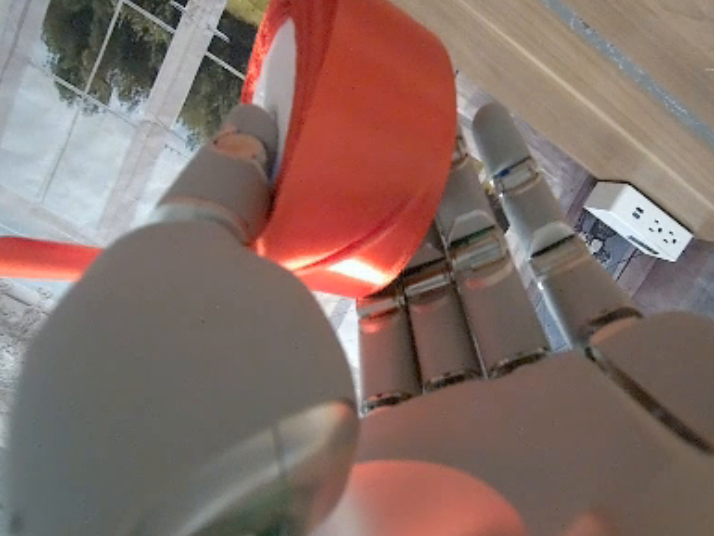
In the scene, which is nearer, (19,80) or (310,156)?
(310,156)

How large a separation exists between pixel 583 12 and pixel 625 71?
7.3 centimetres

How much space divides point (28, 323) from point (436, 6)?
2.315ft

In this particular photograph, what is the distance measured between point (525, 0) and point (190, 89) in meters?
0.442

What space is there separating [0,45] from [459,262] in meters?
0.733

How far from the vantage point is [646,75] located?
0.358 m

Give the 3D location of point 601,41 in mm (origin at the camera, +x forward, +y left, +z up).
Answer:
(355, -211, 178)

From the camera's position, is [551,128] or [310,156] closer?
[310,156]

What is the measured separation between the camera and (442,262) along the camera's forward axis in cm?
12.2

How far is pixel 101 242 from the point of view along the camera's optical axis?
24.72 inches

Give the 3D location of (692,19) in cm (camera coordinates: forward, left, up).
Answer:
(27.8, -22.8, 15.4)

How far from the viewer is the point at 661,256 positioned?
62.6cm

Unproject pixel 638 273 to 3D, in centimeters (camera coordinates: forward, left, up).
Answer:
(68.1, -48.0, -1.0)

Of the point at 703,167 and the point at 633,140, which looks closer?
the point at 703,167

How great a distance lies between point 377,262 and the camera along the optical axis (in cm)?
10.9

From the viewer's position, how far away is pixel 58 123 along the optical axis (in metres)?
0.600

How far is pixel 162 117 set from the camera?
60.1 centimetres

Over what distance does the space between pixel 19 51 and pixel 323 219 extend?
2.306 feet

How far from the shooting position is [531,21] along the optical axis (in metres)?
0.393

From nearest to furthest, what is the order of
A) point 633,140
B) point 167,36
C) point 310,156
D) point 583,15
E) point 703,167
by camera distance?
point 310,156
point 583,15
point 703,167
point 633,140
point 167,36

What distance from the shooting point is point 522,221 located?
0.406 ft

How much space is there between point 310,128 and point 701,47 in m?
0.347

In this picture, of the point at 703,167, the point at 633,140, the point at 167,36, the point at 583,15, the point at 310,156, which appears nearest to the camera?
the point at 310,156
